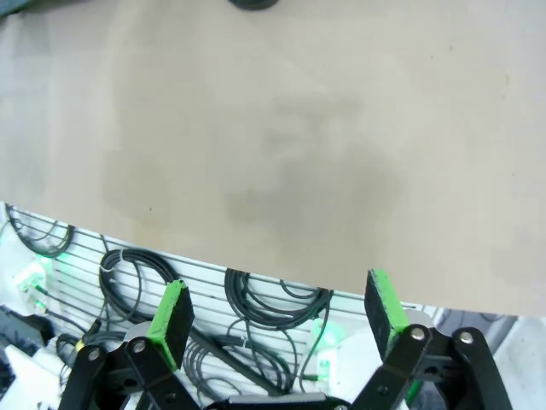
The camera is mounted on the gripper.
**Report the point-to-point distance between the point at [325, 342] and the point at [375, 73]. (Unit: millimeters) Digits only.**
454

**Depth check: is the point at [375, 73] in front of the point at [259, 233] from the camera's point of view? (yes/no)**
Yes

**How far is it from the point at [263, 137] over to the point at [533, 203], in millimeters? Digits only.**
337

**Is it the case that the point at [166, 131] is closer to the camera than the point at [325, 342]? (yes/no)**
Yes

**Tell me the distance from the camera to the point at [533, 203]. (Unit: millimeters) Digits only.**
283

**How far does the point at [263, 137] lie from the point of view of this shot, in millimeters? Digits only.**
309

